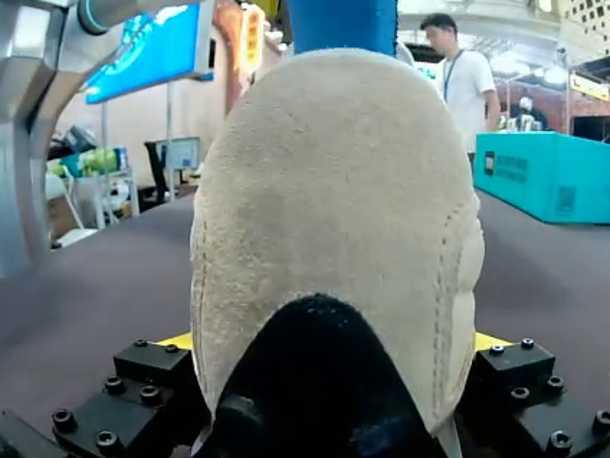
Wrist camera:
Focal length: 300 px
### Need the closer of the point at (220, 56) and the point at (453, 311) to the camera.
[A] the point at (220, 56)
[B] the point at (453, 311)
[B]

### Need the closer of the point at (158, 170) and the point at (547, 376) to the camera.
[A] the point at (547, 376)
[B] the point at (158, 170)
[A]

### Need the closer of the point at (554, 115) and the point at (571, 209) to the camera.
[A] the point at (554, 115)
[B] the point at (571, 209)
[B]

### Report the depth value at the point at (547, 166).
[A] 24.4 cm
[B] 34.7 cm
[B]

